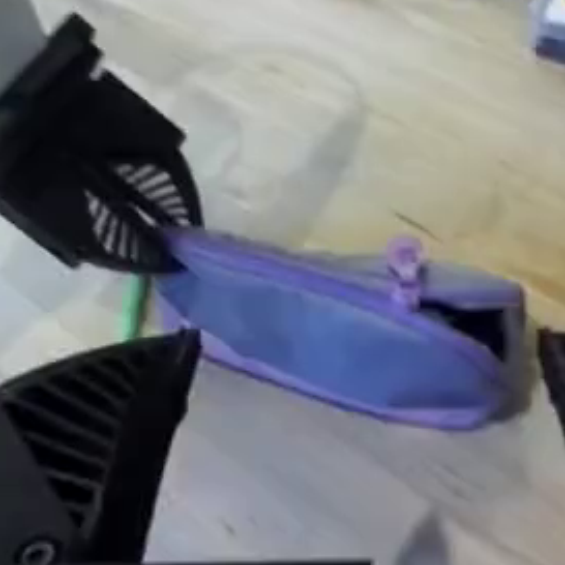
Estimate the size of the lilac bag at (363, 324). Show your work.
Physical size ≈ 21.3 cm
Edge pixels: (155, 291), (521, 349)
Size in pixels = √((521 − 155)² + (349 − 291)²) = 371 px
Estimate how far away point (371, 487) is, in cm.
41.7
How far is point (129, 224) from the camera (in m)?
0.40
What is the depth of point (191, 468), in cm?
44.4
